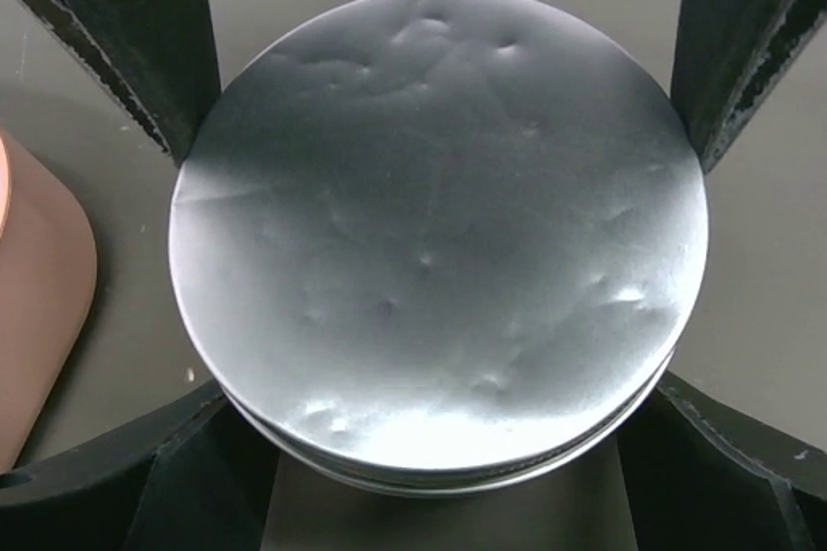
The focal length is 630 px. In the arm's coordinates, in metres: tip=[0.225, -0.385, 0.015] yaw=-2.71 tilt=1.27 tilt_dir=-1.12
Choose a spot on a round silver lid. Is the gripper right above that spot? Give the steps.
Round silver lid: at (440, 215)
Spot straight below the gripper: (447, 365)
Error right in the image ≈ 0.003 m
Error up in the image ≈ 0.005 m
Image right, in the arm's axes = (cos(yaw), sin(yaw)) = (cos(-2.71), sin(-2.71)) = (-0.908, -0.418)
Image up, in the arm's axes = (-sin(yaw), cos(yaw)) = (0.418, -0.908)
Move = error right × image right + error up × image up = 0.003 × (-0.908, -0.418) + 0.005 × (0.418, -0.908) = (-0.001, -0.006) m
New position = tip + move = (0.225, -0.385) + (-0.001, -0.006) = (0.224, -0.391) m
Length of the move = √((-0.001)² + (-0.006)²) = 0.006 m
Lined up (within 0.02 m)? 0.006 < 0.02, so yes
